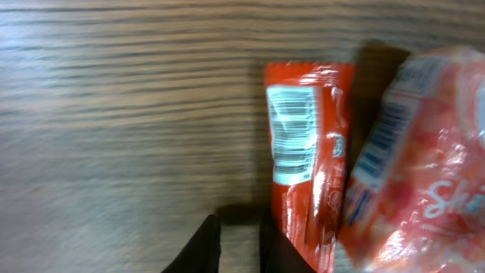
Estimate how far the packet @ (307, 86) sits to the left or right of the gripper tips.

20 millimetres right.

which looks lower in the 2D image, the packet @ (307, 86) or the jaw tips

The jaw tips.

